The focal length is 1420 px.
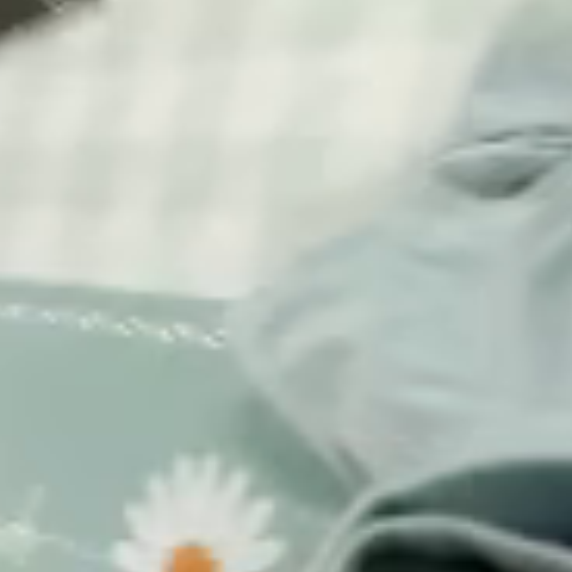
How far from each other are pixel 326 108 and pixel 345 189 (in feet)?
0.143

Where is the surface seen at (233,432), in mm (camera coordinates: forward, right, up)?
(645, -24, -67)

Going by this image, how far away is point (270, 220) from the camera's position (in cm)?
66.2

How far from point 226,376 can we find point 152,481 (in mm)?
68

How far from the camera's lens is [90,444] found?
0.721 metres

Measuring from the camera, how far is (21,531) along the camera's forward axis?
747 mm

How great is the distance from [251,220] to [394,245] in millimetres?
103

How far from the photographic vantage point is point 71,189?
78.4 centimetres

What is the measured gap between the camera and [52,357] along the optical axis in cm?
76.0

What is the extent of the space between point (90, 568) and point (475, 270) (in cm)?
26.8

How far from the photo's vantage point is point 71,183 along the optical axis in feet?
2.578

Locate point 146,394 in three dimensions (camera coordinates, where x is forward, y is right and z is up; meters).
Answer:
(0.698, -0.069, -0.054)

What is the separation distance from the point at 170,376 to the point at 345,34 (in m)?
0.180

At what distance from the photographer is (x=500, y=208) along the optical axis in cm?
55.4

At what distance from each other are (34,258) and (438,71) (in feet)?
0.941

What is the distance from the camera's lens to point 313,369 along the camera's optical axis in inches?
23.46

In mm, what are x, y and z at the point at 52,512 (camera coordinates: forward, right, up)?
(730, -121, -118)

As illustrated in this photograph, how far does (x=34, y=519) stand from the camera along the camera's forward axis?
2.431ft

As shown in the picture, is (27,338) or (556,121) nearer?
(556,121)

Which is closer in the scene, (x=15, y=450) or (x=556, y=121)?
(x=556, y=121)
